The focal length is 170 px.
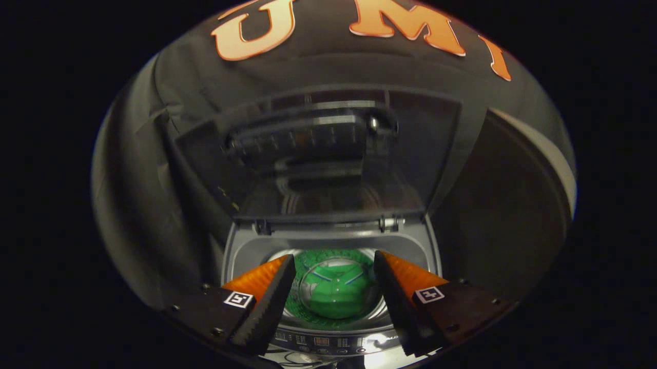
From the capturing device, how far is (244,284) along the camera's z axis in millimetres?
86
